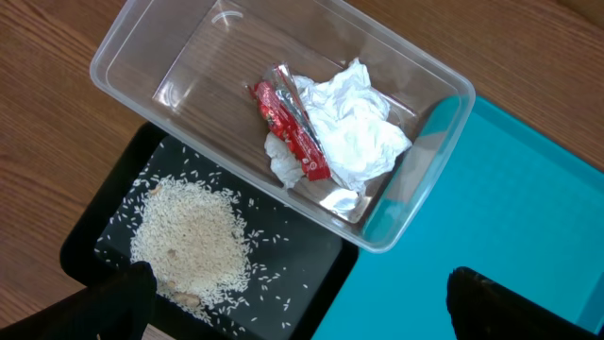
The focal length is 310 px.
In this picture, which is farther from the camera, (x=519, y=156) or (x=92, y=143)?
(x=519, y=156)

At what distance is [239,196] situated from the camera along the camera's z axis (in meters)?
0.36

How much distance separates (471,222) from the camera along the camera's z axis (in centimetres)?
37.7

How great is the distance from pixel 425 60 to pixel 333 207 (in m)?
0.18

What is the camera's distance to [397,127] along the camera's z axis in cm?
37.7

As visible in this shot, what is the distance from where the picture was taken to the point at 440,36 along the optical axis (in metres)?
0.40

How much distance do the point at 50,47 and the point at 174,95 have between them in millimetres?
158

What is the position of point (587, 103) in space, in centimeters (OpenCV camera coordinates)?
(37.4, -8.9, 40.0)

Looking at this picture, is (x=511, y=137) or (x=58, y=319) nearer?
(x=58, y=319)

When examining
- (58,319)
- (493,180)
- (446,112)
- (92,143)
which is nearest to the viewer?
(58,319)

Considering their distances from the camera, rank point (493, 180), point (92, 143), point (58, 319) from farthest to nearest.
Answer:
point (493, 180) > point (92, 143) > point (58, 319)

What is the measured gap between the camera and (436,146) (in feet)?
0.98

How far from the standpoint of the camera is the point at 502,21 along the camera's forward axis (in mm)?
402

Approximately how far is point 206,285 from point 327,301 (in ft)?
0.46

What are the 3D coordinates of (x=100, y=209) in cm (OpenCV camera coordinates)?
(-22.5, 4.2, 33.7)

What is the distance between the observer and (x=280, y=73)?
1.064ft

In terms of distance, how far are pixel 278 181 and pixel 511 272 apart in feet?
1.01

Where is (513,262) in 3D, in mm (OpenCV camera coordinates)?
(261, 113, 377)

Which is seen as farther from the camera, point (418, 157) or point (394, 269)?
point (394, 269)

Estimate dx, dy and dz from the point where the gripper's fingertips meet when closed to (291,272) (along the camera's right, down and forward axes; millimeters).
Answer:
(-14, 85, 264)

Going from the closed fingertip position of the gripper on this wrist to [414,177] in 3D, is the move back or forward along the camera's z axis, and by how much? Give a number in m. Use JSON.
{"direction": "forward", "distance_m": 0.207}

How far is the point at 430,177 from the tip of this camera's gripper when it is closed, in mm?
220

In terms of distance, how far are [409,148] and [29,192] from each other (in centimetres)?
44.3

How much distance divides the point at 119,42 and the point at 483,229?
446mm

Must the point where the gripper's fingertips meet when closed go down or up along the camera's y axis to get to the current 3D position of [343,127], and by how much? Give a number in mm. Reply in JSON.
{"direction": "up", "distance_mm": 82}

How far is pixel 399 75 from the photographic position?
1.110 ft

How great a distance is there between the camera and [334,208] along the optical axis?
14.33 inches
